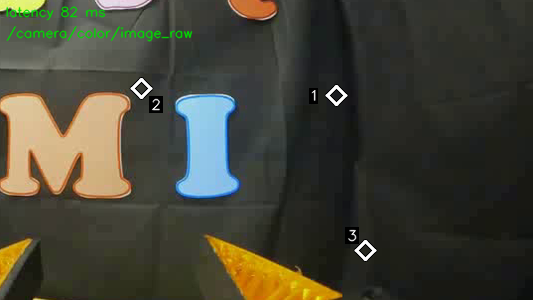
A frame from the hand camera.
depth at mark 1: 1070 mm
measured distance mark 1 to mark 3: 579 mm
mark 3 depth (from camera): 1045 mm
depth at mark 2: 778 mm
